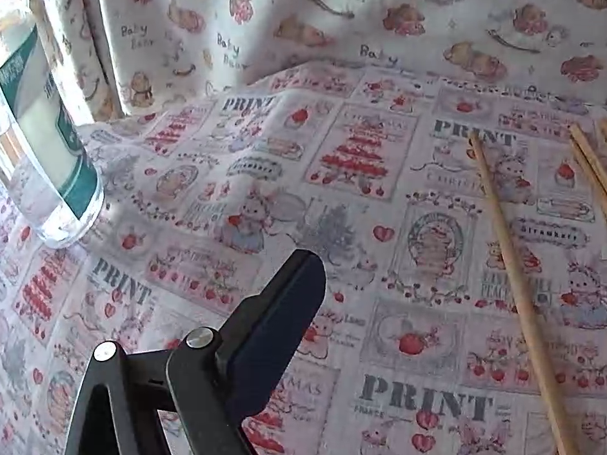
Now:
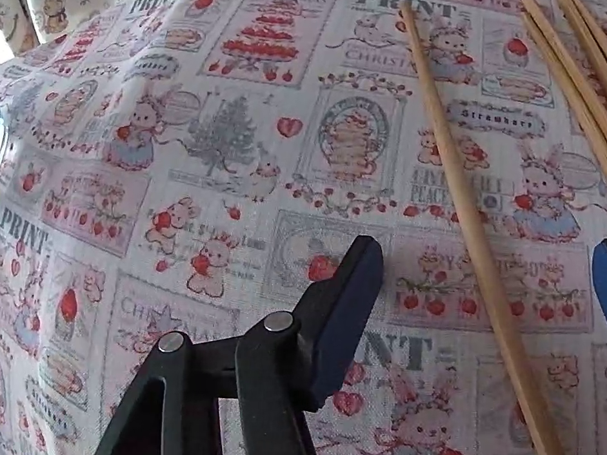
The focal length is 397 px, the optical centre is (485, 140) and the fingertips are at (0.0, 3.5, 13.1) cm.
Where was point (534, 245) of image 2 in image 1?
[576, 331]
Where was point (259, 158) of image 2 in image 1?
[359, 256]
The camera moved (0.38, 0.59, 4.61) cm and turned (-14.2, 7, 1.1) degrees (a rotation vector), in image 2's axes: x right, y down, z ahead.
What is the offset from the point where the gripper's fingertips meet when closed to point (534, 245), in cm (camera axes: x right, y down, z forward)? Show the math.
Match in image 1: (576, 331)
Lens distortion: too large to triangulate
Depth ~ 14.5 cm
Right of the camera = (x - centre x) * depth / focal length = (534 - 485) * 14.5 / 397 = 1.8 cm
Down from the camera = (y - centre y) * depth / focal length = (245 - 140) * 14.5 / 397 = 3.8 cm
Offset = (right, down, depth) - fingertips = (1.8, 3.8, 14.5) - (0.0, 3.5, 13.1) = (1.8, 0.3, 1.4) cm
Between the fingers? maybe
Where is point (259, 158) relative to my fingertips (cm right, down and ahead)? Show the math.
Match in image 1: (359, 256)
Lens distortion: too large to triangulate
Depth ~ 13.3 cm
Right of the camera ~ -8.6 cm
Down from the camera ~ 0.7 cm
Offset = (right, down, depth) - fingertips = (-8.6, 0.7, 13.3) - (0.0, 3.5, 13.1) = (-8.6, -2.8, 0.2) cm
Between the fingers? no
